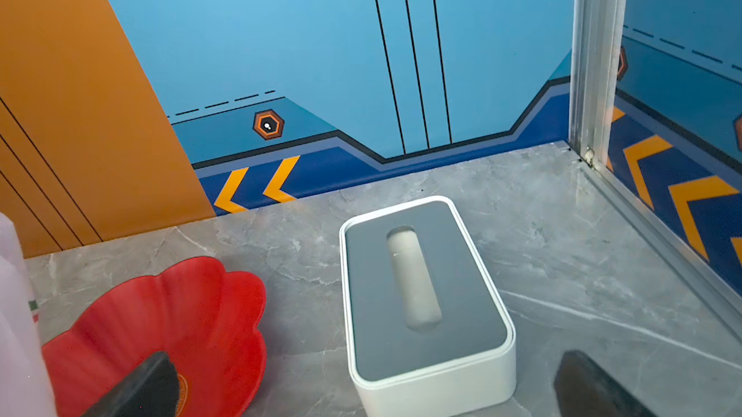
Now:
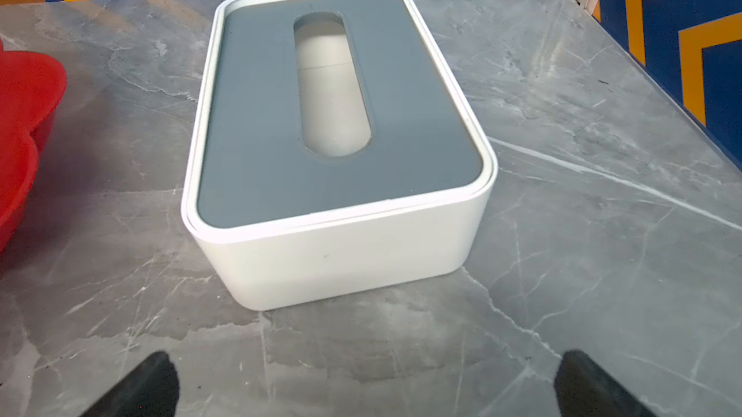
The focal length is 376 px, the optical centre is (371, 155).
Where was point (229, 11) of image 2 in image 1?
[346, 230]
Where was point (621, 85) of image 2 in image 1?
[620, 243]
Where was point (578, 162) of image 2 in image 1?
[589, 311]
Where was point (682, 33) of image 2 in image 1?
[671, 188]
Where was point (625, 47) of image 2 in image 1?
[635, 195]
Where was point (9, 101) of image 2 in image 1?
[228, 301]
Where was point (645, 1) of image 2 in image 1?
[640, 162]
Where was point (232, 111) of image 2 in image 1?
[363, 306]
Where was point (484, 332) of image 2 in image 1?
out of view
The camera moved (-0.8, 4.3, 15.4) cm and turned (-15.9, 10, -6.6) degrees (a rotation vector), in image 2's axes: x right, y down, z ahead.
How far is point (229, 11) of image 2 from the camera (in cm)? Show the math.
Match in image 1: (346, 230)
Lens distortion: small, but non-square pixels can throw off triangulation
Depth ≈ 23.6 cm
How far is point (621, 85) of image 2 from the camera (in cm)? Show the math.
Match in image 1: (620, 243)
Lens distortion: small
Corrected for the turn = (620, 243) rotated by (15.9, -10, 6.6) degrees = (524, 155)
Shift in x = 524 - 621 = -97 px
Pixels from centre = 524 - 371 = 153 px
Depth = (focal length × move right - pixels from centre × move ahead) / shift = (376 × (-0.8) - 153 × 15.4) / (-97) = (-300.8 - 2356.2) / (-97) = -2657 / (-97) = 27.4 cm
